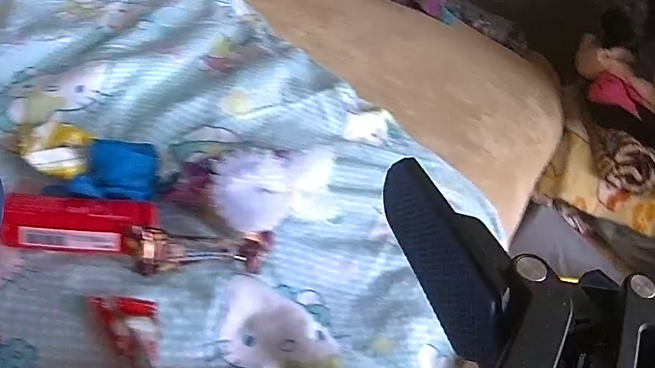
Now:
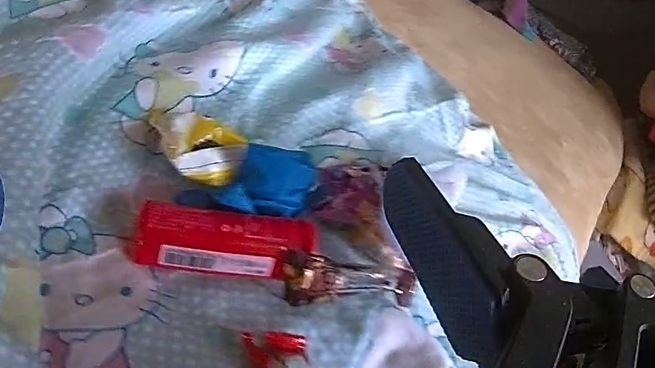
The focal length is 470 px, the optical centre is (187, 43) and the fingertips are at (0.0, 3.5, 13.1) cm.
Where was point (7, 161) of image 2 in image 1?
out of view
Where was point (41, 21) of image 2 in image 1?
out of view
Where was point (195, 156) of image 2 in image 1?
[46, 154]
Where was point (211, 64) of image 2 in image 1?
[76, 81]
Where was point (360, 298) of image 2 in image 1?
[207, 267]
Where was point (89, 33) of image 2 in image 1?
out of view
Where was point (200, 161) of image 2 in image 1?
[51, 158]
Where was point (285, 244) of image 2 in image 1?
[127, 222]
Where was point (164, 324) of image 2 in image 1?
[24, 291]
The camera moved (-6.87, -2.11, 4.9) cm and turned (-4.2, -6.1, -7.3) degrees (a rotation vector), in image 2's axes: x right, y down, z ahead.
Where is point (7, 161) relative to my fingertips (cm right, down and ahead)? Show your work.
In image 1: out of view, so can't triangulate
Depth ≈ 20.1 cm
Right of the camera ≈ -8.3 cm
Down from the camera ≈ 5.4 cm
From the fingertips = (right, down, depth) − fingertips = (-8.3, 5.4, 20.1) − (0.0, 3.5, 13.1) = (-8.3, 1.9, 7.0) cm
Between the fingers? no
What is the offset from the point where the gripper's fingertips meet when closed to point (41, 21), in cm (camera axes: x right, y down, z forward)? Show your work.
In image 1: out of view, so can't triangulate
Depth ≈ 30.7 cm
Right of the camera ≈ -9.9 cm
Down from the camera ≈ -1.5 cm
From the fingertips = (right, down, depth) − fingertips = (-9.9, -1.5, 30.7) − (0.0, 3.5, 13.1) = (-9.9, -5.0, 17.6) cm
Between the fingers? no
